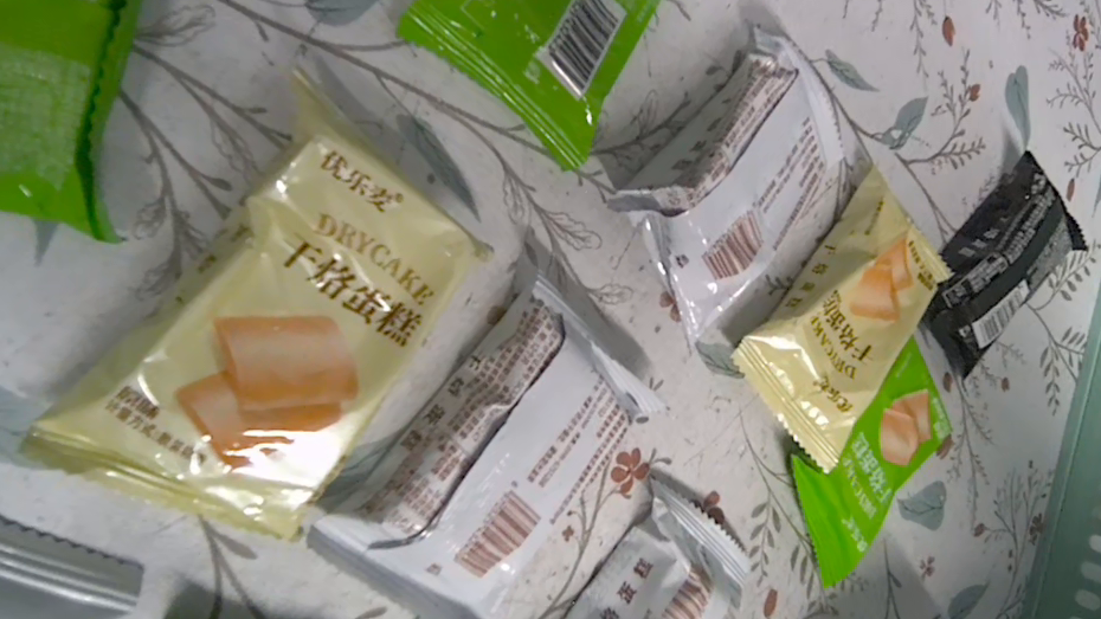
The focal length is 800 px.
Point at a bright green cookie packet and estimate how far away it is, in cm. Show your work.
Pixel: (902, 426)
Endpoints: (809, 532), (926, 362)
Size in pixels = sqrt((926 - 809)^2 + (532 - 362)^2) = 206 px
Real size ≈ 7.5 cm
Depth = focal length * real size / size in pixels = 800 * 7.5 / 206 = 29.1 cm
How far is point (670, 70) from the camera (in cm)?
22.9
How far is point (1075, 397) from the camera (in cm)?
39.1
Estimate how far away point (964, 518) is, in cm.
34.8
